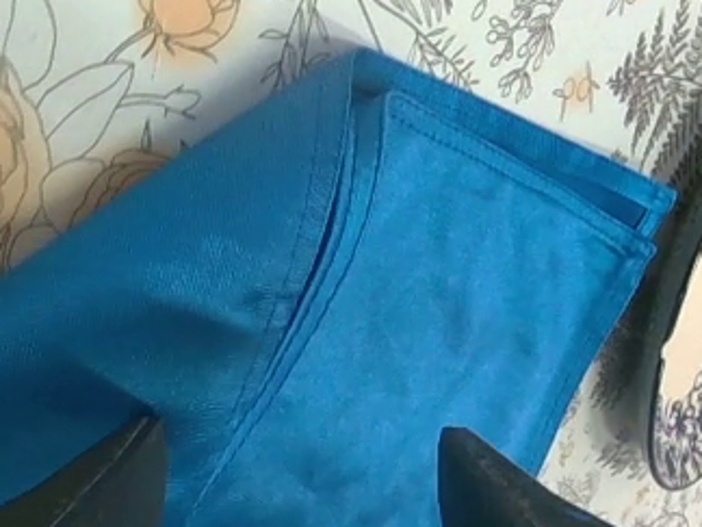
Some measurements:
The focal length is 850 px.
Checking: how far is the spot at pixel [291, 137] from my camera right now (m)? 0.162
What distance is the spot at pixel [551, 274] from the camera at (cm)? 27.9
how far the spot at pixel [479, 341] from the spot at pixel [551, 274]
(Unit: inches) 1.4
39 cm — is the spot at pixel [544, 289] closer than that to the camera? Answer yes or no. yes
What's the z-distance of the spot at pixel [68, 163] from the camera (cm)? 14.2
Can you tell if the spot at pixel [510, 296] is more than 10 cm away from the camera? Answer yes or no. yes
